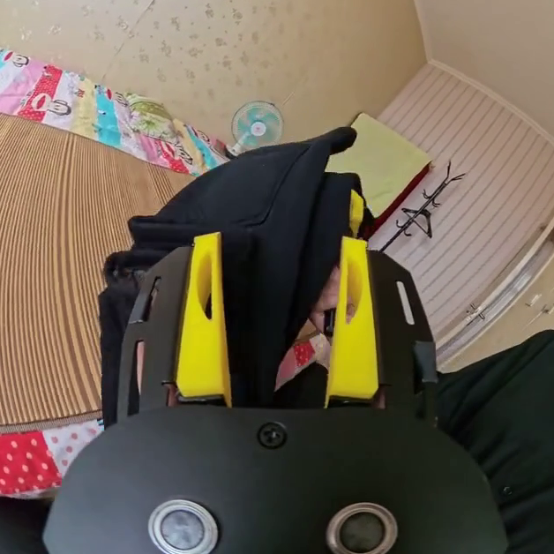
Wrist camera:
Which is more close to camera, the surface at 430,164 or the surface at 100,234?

surface at 100,234

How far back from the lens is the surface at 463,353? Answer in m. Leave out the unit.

1.43

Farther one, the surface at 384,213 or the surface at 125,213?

surface at 384,213

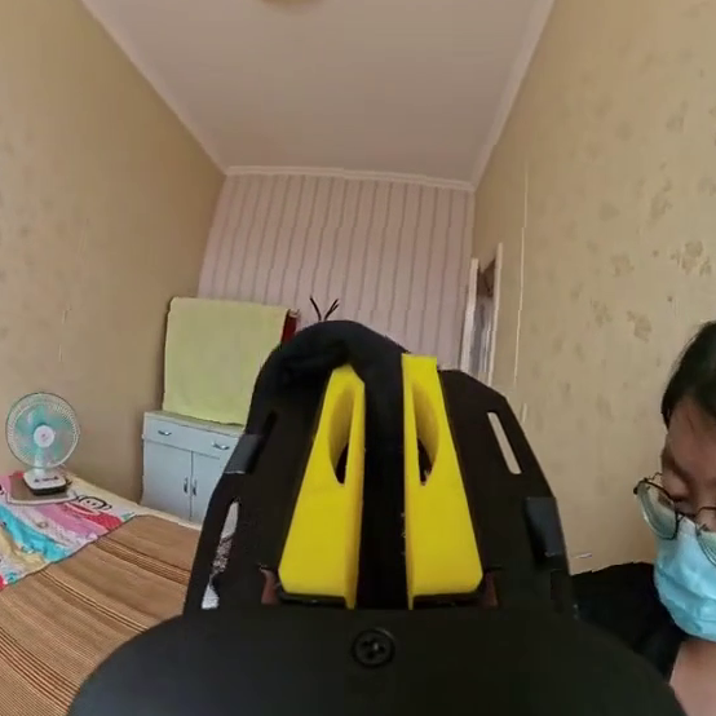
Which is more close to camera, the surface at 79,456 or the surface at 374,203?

surface at 79,456

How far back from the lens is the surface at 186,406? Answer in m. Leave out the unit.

2.62

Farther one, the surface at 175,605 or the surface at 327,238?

surface at 327,238

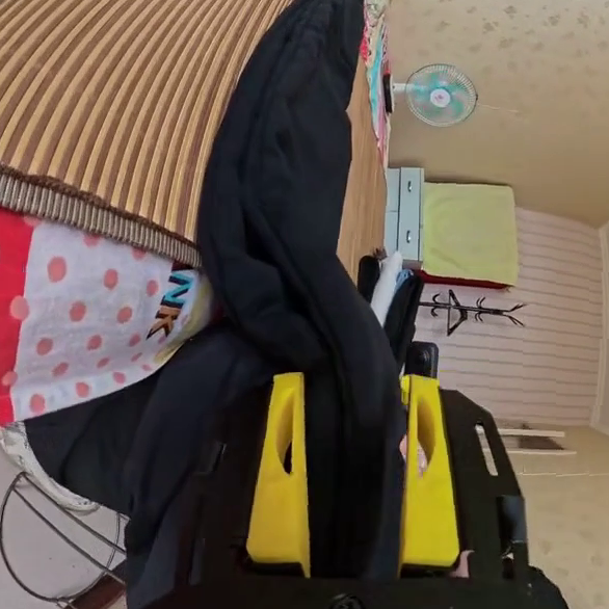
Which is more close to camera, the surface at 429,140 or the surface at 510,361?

surface at 429,140

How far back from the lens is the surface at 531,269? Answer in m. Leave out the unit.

2.43

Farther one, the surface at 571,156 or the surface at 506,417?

surface at 506,417

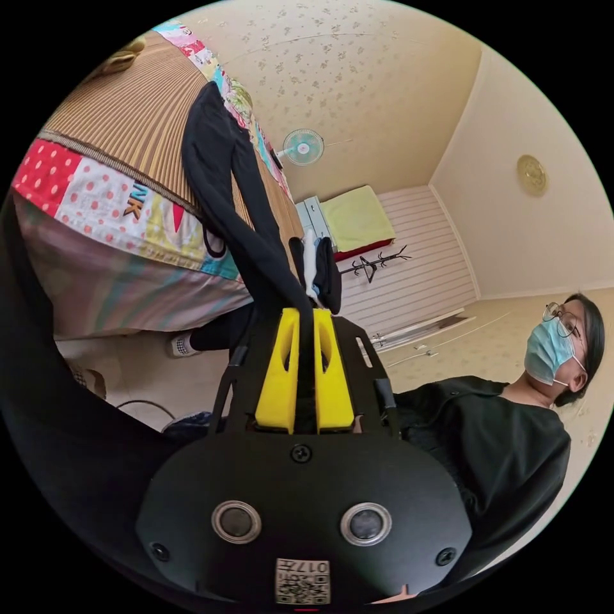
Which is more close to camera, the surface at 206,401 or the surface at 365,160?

surface at 206,401

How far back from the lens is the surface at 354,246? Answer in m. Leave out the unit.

2.42

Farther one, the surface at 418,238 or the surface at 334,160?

surface at 418,238

